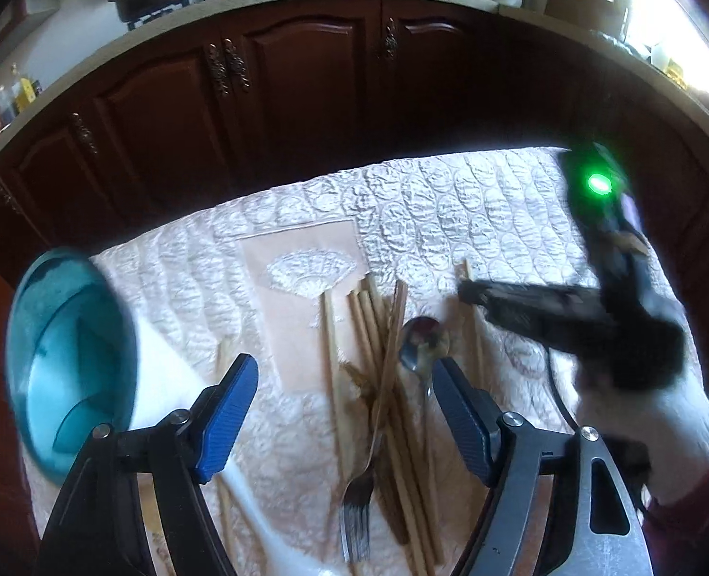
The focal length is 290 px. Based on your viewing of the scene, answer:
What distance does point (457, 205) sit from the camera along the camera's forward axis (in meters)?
0.257

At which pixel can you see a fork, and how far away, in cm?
(361, 495), 15.7 cm

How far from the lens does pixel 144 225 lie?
0.736m

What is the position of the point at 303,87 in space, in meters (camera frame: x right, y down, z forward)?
(-0.126, -0.518, 0.615)

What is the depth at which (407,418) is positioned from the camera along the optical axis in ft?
0.616

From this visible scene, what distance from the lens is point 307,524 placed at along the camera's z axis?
5.76 inches

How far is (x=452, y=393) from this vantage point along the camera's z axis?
0.295ft

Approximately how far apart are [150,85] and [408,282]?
2.409 feet

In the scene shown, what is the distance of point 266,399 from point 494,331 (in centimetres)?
18.9

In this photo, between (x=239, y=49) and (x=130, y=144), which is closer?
(x=239, y=49)

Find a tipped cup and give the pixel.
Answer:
(65,358)

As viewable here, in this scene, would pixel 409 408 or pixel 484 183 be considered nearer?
pixel 409 408

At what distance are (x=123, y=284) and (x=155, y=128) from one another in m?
0.595

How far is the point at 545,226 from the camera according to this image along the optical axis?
268mm

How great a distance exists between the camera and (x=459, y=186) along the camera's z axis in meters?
0.259

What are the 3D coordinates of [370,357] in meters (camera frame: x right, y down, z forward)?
(0.012, 0.051, 0.213)

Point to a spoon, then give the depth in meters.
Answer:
(422, 344), 0.206 meters

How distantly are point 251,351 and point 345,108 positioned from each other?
74.0cm

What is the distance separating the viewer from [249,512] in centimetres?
14.8

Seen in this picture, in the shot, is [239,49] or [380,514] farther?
[239,49]
